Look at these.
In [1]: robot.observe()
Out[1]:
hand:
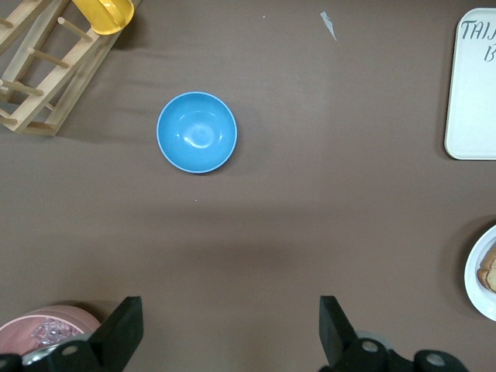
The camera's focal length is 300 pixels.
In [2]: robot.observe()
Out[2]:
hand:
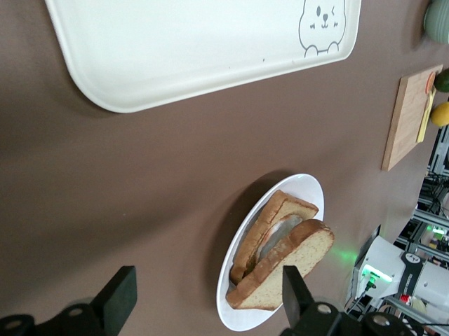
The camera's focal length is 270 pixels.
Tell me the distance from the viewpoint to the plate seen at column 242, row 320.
about 34.9 cm
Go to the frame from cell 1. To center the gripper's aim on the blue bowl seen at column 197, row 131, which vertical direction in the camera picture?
up
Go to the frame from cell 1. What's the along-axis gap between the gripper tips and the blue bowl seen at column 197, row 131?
about 38.7 cm
